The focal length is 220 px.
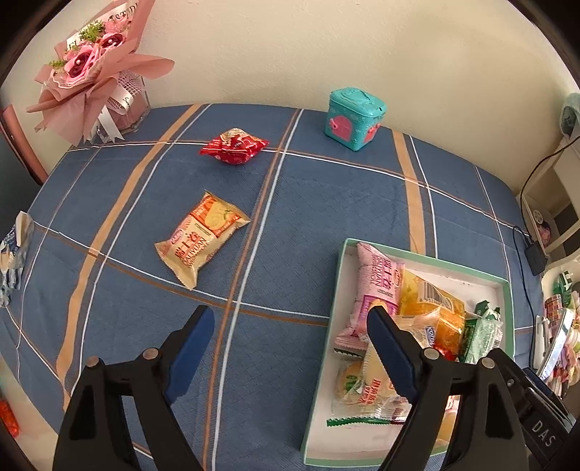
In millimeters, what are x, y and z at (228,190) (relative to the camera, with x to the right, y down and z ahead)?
(-79, -77, 277)

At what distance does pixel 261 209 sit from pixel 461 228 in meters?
0.307

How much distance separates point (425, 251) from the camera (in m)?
0.254

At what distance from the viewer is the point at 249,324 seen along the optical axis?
20.8cm

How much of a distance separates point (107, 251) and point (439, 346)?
42.7 centimetres

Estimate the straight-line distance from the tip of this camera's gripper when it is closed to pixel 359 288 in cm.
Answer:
9.6

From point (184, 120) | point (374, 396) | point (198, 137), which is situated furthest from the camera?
point (184, 120)

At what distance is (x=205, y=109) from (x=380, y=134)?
0.358 meters

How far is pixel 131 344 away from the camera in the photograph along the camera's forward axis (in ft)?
0.601

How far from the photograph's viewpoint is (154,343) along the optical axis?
188mm

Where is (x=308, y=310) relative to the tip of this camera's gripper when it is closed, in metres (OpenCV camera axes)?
(0.020, 0.027, 0.086)

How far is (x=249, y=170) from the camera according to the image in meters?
0.291

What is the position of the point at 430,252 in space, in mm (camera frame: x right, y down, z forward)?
(188, 5, 254)

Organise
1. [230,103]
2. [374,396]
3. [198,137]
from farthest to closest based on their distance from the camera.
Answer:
[230,103]
[198,137]
[374,396]

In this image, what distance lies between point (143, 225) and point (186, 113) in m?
0.283

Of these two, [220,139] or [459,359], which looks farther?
[220,139]

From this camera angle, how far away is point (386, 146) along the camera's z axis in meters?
0.346

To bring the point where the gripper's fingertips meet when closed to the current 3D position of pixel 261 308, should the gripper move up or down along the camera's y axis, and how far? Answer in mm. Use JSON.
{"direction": "down", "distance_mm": 25}

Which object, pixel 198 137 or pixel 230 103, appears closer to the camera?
pixel 198 137

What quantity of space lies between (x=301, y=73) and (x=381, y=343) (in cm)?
47.4

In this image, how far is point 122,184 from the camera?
277 millimetres

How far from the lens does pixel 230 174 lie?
11.33 inches

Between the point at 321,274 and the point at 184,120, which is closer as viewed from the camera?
the point at 321,274

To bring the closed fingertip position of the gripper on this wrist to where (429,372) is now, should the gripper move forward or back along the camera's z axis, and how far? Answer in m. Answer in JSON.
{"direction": "back", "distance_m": 0.072}

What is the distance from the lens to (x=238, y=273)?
23.0 cm

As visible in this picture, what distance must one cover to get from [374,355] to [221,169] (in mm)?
290

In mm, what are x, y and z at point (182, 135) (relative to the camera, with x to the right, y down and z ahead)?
(-191, -203, 329)
